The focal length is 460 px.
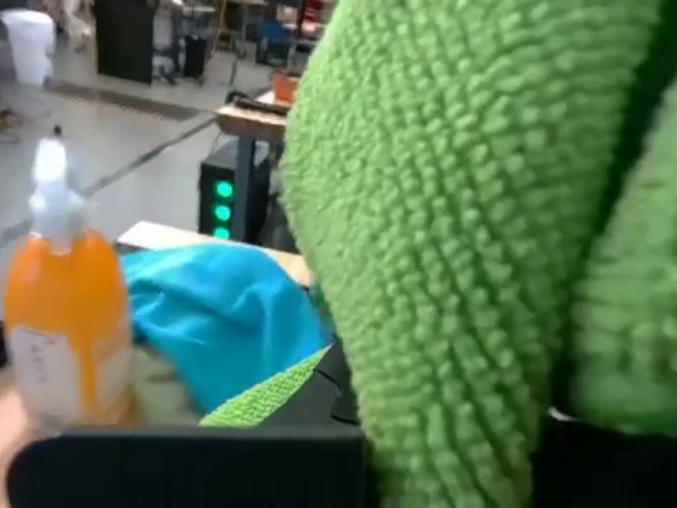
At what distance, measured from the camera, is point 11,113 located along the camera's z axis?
148.91 inches

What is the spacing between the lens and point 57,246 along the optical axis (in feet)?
1.019

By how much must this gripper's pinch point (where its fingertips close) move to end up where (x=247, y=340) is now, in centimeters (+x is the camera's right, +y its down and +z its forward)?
(-10.4, 6.8, 35.4)

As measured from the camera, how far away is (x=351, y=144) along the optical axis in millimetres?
67

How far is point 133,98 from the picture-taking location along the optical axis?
4.975 meters

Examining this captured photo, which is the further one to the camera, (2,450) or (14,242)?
(14,242)

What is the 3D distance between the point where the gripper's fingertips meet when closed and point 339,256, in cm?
4.7

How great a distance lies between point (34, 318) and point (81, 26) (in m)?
6.018

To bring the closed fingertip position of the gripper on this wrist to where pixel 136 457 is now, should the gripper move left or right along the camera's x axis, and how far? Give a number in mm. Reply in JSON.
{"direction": "left", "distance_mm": 27}

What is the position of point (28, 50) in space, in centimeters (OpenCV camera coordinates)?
(-298.1, -196.2, 441.7)

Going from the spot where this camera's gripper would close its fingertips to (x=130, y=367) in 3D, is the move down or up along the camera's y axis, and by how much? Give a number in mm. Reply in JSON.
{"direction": "down", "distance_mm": 80}

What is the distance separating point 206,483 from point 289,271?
649 millimetres

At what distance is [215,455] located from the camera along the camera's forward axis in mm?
34

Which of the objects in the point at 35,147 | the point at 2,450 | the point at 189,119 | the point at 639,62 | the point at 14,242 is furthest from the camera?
the point at 189,119

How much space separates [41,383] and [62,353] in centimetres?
3.9

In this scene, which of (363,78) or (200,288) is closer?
(363,78)

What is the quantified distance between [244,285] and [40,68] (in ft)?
17.315

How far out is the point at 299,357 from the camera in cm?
46.8

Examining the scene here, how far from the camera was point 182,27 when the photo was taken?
542.0 centimetres

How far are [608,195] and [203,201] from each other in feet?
7.233

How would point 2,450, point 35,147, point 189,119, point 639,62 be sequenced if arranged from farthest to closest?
point 189,119
point 35,147
point 2,450
point 639,62

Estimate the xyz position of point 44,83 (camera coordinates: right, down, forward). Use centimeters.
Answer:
(-302.7, -174.9, 471.9)

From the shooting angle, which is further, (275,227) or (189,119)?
(189,119)

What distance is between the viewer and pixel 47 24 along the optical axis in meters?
4.403

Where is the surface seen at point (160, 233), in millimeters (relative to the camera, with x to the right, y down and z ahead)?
(-273, -31, 704)

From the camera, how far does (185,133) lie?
13.820 ft

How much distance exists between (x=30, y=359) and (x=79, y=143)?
375.0 centimetres
